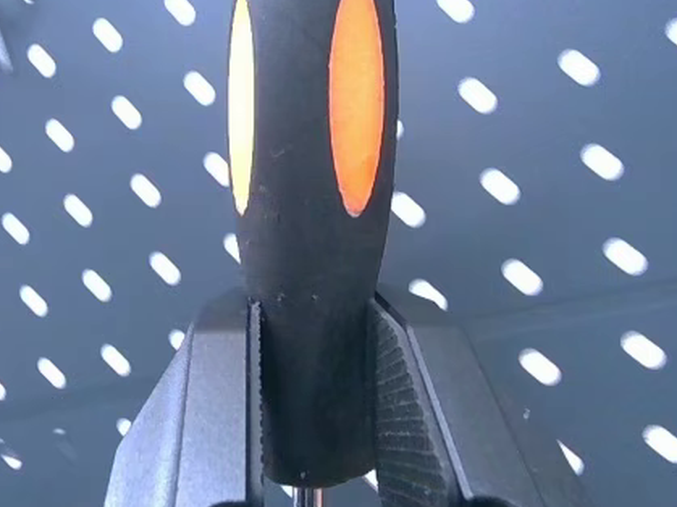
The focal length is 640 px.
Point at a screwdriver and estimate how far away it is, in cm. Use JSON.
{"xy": [314, 57], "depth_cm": 7.8}
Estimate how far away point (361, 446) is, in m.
0.090
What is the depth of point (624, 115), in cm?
16.2
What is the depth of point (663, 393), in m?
0.165
